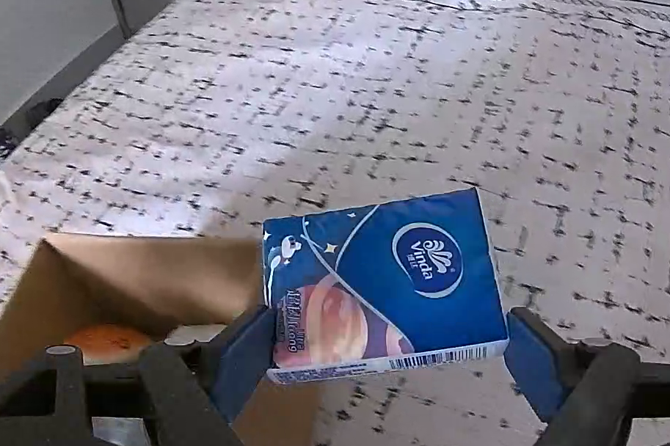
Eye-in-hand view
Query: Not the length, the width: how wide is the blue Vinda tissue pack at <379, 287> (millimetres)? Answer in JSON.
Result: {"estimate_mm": 56}
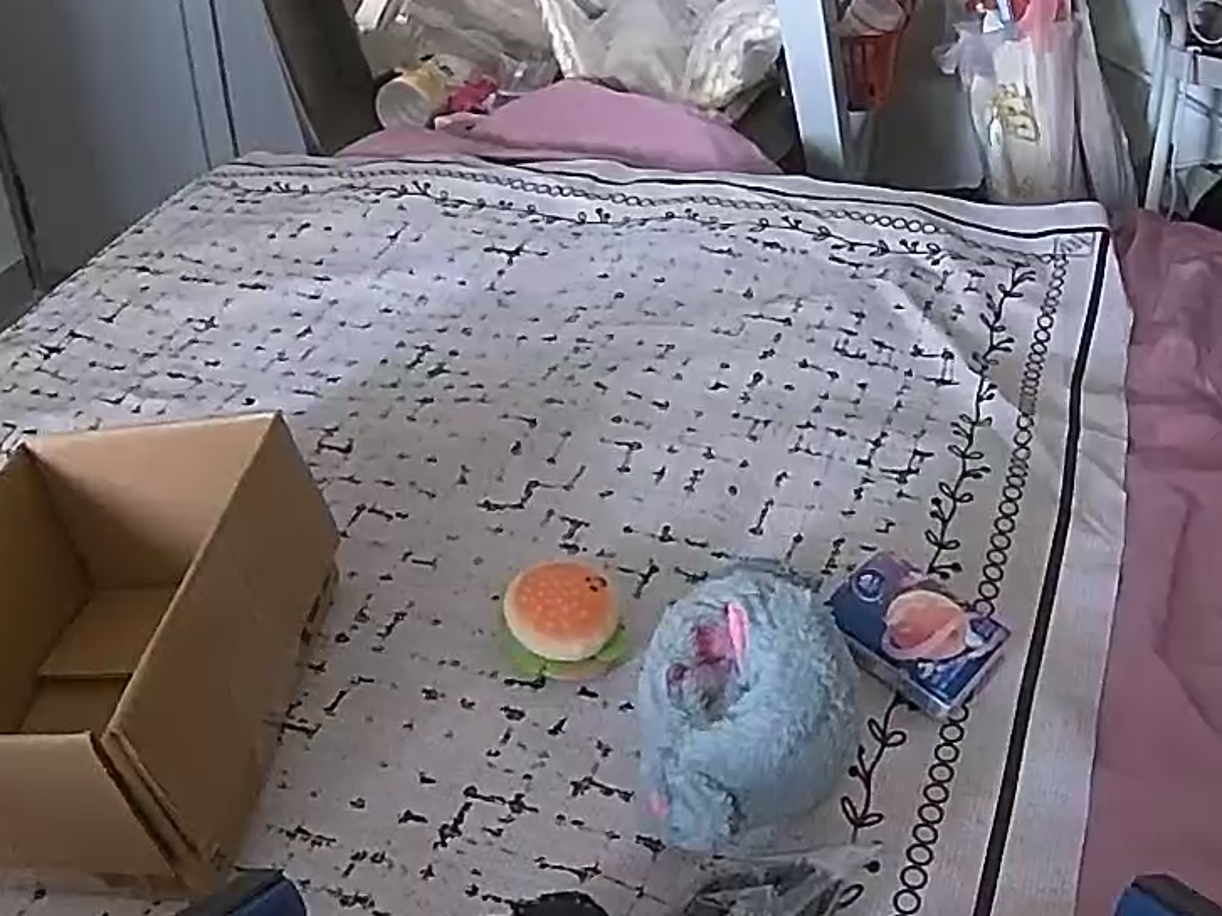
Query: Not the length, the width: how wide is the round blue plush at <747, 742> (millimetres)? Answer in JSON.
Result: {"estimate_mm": 77}
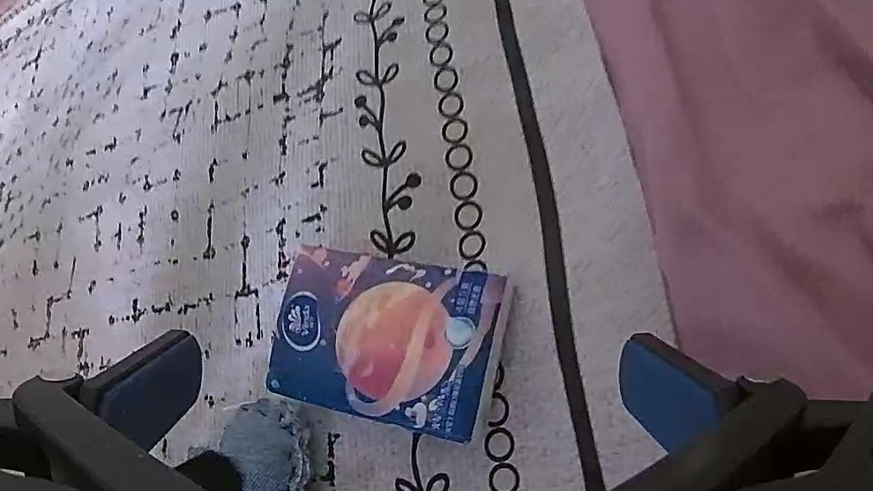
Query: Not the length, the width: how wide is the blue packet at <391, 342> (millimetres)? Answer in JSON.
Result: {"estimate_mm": 49}
